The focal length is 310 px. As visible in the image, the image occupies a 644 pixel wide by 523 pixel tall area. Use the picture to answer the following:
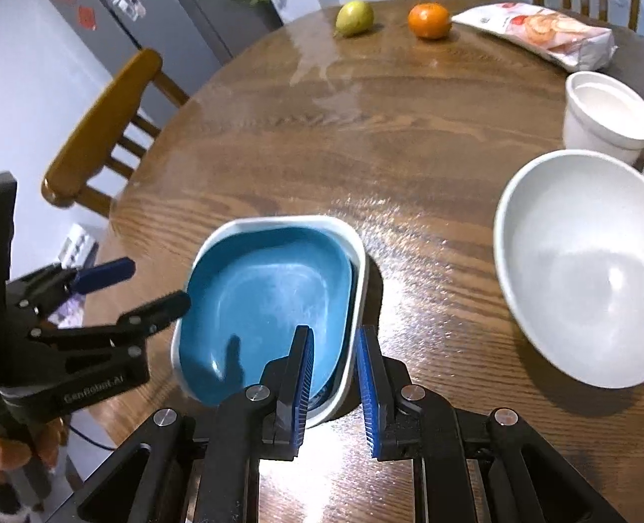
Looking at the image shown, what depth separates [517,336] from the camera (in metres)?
0.160

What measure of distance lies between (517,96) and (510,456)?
324mm

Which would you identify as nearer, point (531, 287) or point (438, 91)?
point (531, 287)

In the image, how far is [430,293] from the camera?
0.638 feet

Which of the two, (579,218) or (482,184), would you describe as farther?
(482,184)

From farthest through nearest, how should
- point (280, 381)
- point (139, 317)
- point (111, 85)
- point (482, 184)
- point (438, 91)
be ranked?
point (111, 85) → point (438, 91) → point (482, 184) → point (139, 317) → point (280, 381)

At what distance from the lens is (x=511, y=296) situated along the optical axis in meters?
0.122

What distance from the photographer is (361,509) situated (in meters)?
0.147

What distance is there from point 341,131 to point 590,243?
0.249 meters

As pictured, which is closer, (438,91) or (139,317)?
(139,317)

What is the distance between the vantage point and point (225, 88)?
1.498ft

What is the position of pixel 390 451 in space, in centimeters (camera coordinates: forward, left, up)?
(6.4, -1.6, -4.7)

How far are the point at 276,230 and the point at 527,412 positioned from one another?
0.210 meters

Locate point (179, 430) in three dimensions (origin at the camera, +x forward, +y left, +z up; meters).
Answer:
(0.064, 0.037, -0.043)

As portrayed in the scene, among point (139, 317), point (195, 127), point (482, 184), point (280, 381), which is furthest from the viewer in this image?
point (195, 127)

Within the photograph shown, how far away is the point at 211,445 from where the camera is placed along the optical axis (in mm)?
59

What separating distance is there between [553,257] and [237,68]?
0.582 metres

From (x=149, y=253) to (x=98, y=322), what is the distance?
0.403 ft

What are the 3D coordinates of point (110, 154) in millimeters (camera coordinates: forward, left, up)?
(480, 425, 209)

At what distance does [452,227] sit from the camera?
0.208 m

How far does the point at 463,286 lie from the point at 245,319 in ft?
0.525

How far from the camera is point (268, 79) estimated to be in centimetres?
40.9

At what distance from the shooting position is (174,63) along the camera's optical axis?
1064 mm
